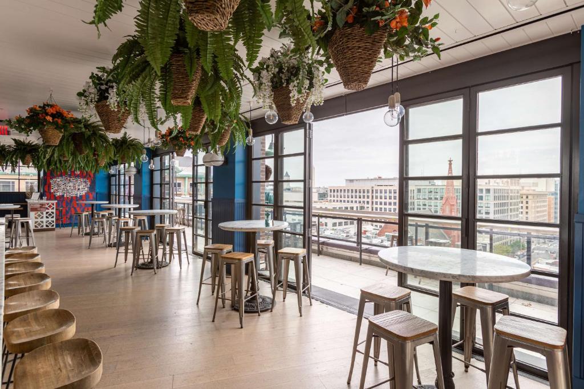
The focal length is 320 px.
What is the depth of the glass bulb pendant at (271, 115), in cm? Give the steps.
Endpoints: (271, 104), (271, 124)
Physical span ≈ 16.1 cm
Span in pixels = 124 − 104 = 20 px
Distance from the camera = focal length × physical span ÷ span in pixels = 320 × 16.1 ÷ 20 = 257.6 cm
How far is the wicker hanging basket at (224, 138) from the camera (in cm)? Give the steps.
Endpoints: (229, 127), (220, 147)
Physical span ≈ 17.9 cm
Span in pixels = √((229 − 220)² + (147 − 127)²) = 22 px
Distance from the camera = focal length × physical span ÷ span in pixels = 320 × 17.9 ÷ 22 = 260.4 cm
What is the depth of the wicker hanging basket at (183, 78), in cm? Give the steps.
Endpoints: (182, 54), (182, 106)
Physical span ≈ 20.7 cm
Span in pixels = 106 − 54 = 52 px
Distance from the camera = focal length × physical span ÷ span in pixels = 320 × 20.7 ÷ 52 = 127.4 cm
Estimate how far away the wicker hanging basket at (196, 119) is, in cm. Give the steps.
Endpoints: (201, 105), (194, 134)
Physical span ≈ 16.4 cm
Span in pixels = √((201 − 194)² + (134 − 105)²) = 30 px
Distance from the camera = focal length × physical span ÷ span in pixels = 320 × 16.4 ÷ 30 = 174.9 cm
